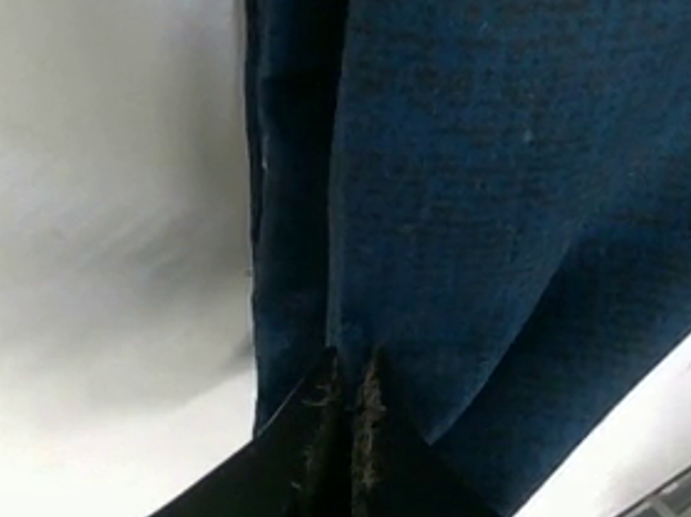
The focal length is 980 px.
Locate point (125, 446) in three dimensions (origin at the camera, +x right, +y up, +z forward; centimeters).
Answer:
(-4.1, -3.5, 18.4)

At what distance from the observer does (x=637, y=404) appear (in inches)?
9.63

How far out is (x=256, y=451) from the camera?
0.338 ft

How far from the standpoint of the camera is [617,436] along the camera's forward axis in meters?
0.254

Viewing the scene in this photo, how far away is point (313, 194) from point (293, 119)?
1.2cm

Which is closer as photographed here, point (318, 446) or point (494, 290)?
point (318, 446)

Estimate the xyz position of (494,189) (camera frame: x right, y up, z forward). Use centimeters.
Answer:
(2.0, 0.9, 13.2)

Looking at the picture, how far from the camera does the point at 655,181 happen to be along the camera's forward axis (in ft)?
0.513

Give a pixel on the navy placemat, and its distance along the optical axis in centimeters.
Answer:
[664,25], 13.0 centimeters

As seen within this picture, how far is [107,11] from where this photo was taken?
4.89 inches

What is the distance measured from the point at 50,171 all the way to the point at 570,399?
0.296 ft

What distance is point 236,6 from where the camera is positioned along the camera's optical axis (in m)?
0.130

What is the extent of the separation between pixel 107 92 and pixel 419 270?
0.049m

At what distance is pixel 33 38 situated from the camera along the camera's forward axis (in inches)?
4.86

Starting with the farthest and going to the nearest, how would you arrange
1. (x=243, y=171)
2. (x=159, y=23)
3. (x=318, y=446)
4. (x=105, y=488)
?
(x=105, y=488) > (x=243, y=171) > (x=159, y=23) > (x=318, y=446)

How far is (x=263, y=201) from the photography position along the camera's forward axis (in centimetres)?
14.2

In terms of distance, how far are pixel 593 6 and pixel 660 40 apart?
0.015 metres

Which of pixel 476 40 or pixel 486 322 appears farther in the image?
pixel 486 322
